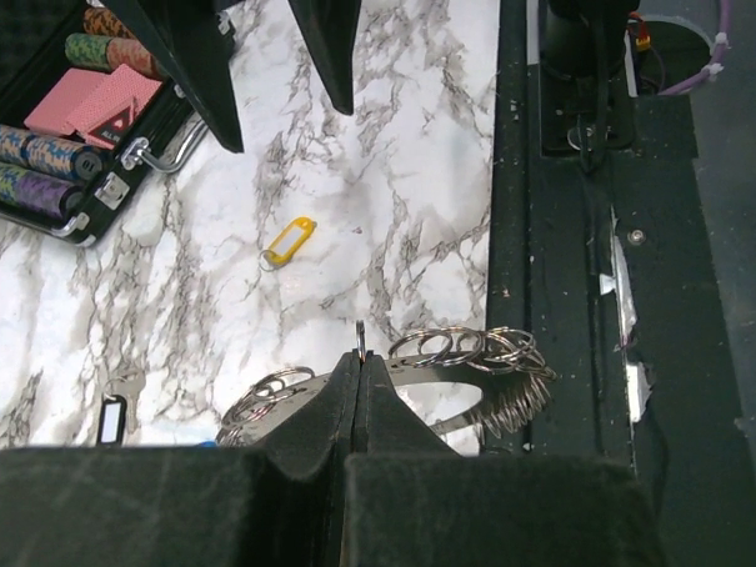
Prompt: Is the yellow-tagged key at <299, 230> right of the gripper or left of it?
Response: Confirmed: left.

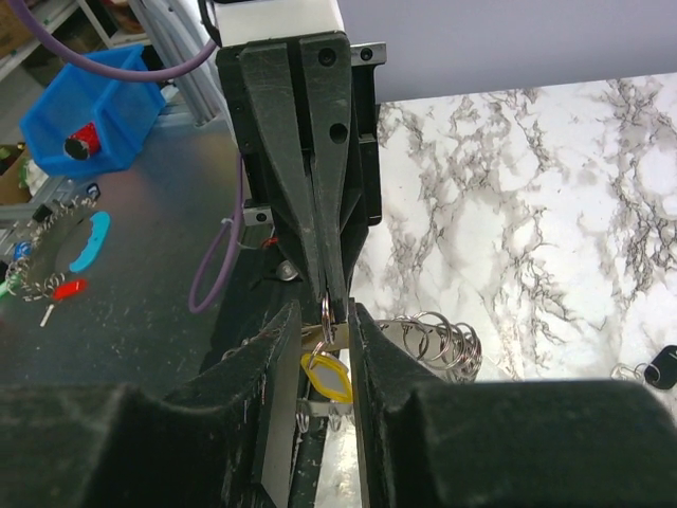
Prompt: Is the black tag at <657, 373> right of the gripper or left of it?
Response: Confirmed: right.

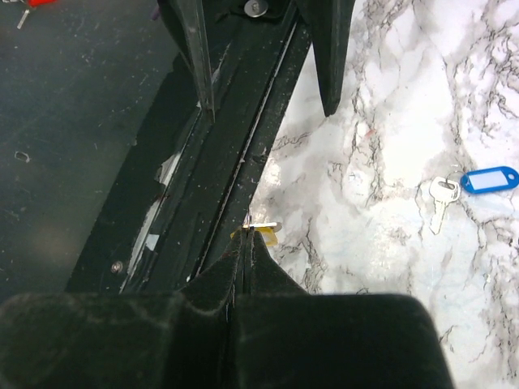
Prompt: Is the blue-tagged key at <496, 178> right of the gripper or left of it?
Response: Confirmed: right.

